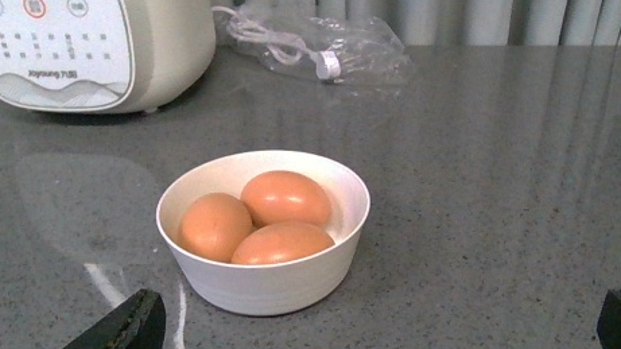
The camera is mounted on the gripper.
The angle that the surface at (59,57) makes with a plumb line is 1°.
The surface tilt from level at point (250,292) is 73°.
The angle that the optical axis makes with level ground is 30°.
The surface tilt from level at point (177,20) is 89°.
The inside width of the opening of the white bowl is 10.9 cm.
